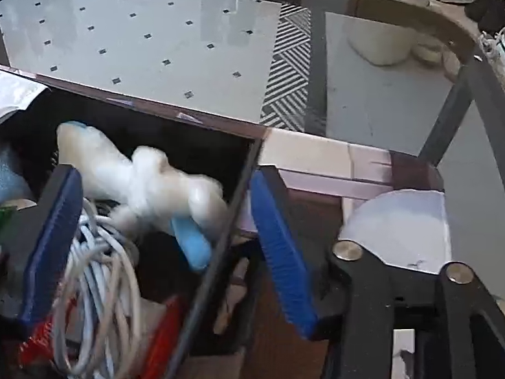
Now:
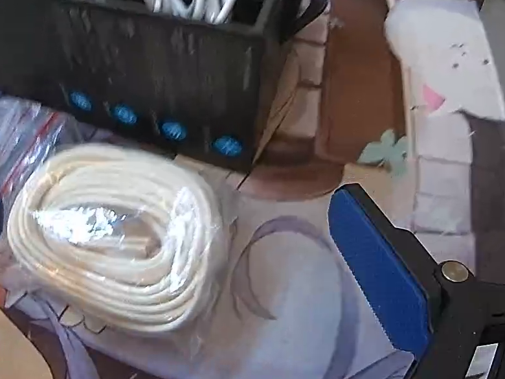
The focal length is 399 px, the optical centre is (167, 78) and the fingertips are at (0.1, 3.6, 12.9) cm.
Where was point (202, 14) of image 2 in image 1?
[94, 374]
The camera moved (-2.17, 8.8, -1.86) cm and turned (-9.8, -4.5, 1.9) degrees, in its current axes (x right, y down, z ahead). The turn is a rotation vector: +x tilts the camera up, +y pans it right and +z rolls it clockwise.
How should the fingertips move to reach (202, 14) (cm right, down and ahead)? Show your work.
Match in image 1: (94, 374)
Lens distortion: too large to triangulate
Estimated depth ~ 12.6 cm
Right of the camera = (x - centre x) * depth / focal length = (202 - 167) * 12.6 / 399 = 1.1 cm
Down from the camera = (y - centre y) * depth / focal length = (14 - 78) * 12.6 / 399 = -2.0 cm
From the fingertips = (right, down, depth) - fingertips = (1.1, -2.0, 12.6) - (0.1, 3.6, 12.9) = (1.0, -5.6, -0.3) cm
Between the fingers? no
